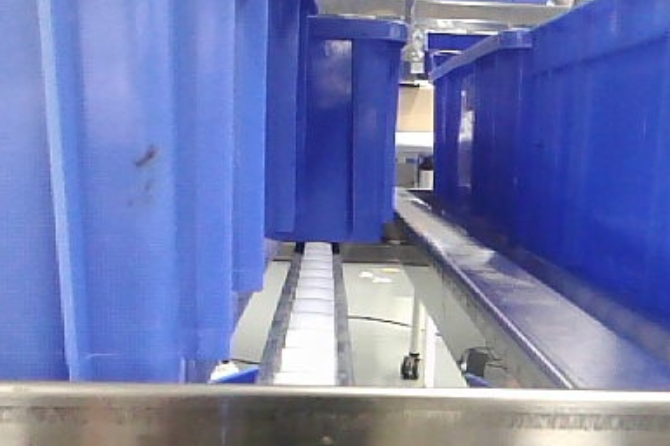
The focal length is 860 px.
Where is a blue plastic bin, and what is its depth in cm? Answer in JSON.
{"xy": [348, 168], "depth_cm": 74.4}
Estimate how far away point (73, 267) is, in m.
0.228
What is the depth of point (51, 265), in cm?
22.9
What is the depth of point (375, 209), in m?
0.752
